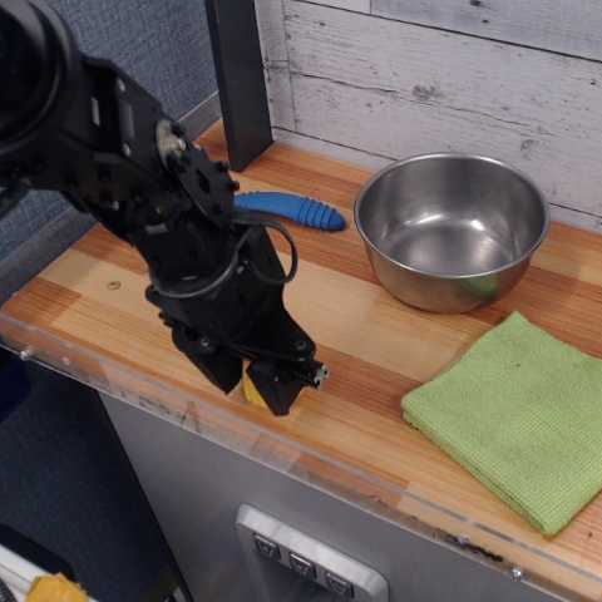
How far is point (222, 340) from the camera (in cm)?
36.0
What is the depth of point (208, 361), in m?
0.398
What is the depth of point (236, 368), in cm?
42.2
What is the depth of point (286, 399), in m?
0.383
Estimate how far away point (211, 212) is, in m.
0.303
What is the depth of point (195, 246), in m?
0.309
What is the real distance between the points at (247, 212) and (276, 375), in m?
0.079
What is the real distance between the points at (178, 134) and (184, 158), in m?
0.009
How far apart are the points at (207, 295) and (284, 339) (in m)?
0.046
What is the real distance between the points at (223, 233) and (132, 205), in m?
0.038
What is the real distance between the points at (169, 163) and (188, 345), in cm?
13.5
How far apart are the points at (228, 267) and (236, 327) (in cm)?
3.9
